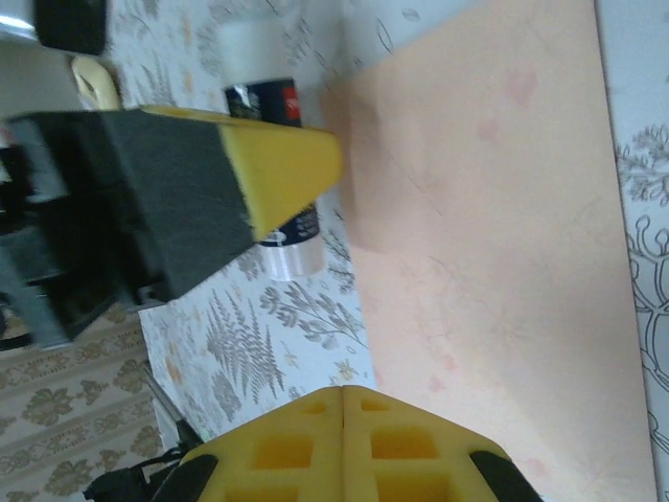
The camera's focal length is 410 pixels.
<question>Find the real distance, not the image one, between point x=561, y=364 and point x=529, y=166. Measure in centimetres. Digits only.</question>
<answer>6.0</answer>
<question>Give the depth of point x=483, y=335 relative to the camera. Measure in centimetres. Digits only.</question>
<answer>14.3</answer>
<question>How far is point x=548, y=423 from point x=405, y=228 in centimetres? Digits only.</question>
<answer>8.2</answer>
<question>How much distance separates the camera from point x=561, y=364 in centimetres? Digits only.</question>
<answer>12.3</answer>
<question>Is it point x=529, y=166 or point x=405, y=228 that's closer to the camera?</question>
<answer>point x=529, y=166</answer>
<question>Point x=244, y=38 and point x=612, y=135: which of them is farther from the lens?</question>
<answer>point x=244, y=38</answer>
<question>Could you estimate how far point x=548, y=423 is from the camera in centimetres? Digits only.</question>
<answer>13.1</answer>
